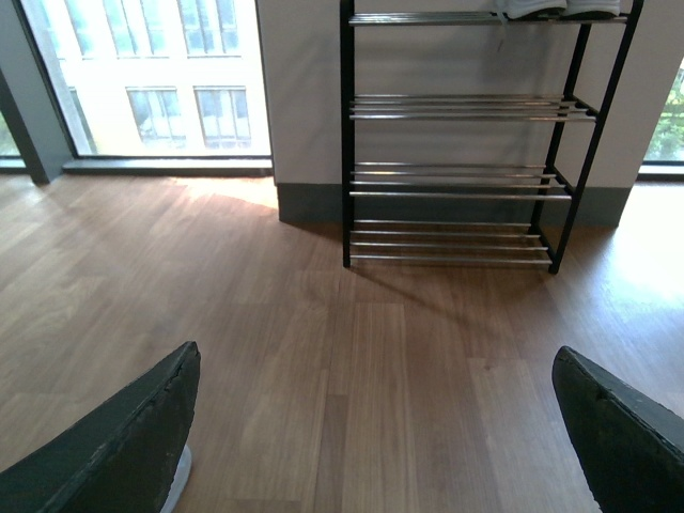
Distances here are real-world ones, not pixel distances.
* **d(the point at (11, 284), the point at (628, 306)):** 1.380 m
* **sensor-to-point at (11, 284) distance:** 0.985 m
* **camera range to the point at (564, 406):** 0.096 m
